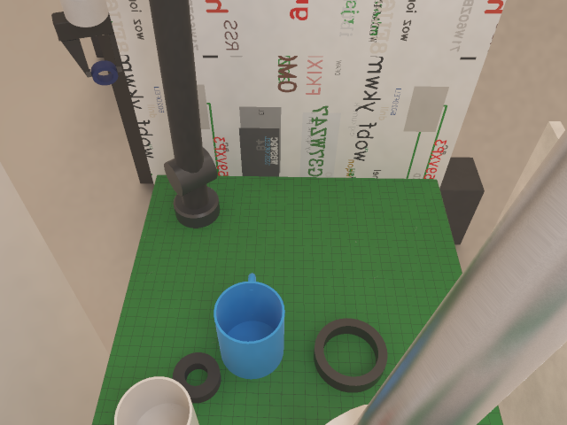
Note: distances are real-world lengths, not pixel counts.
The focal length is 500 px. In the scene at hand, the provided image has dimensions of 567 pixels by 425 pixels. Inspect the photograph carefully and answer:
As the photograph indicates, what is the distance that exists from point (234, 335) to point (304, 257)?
0.182 m

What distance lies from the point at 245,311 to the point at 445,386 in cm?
43.1

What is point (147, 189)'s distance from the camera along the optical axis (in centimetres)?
223.1

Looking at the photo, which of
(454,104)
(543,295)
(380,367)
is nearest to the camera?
(543,295)

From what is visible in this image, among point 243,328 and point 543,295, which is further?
point 243,328

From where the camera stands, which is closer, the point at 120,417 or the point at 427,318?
the point at 120,417

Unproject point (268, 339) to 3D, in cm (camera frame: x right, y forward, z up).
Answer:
(-1.9, 62.0, -15.9)

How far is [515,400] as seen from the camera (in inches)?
38.70

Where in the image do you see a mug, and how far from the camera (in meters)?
[250,322], 0.745 meters

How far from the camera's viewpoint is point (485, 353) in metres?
0.294

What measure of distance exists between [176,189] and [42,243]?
525 mm

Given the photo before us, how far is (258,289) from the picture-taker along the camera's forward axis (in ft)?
2.228

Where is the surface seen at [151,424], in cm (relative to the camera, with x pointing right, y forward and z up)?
(-17.3, 64.4, -27.8)

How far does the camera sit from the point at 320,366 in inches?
26.81

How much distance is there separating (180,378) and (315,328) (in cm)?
20.9

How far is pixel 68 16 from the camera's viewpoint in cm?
82.7

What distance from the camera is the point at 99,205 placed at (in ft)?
7.085

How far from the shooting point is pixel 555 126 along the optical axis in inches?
34.26
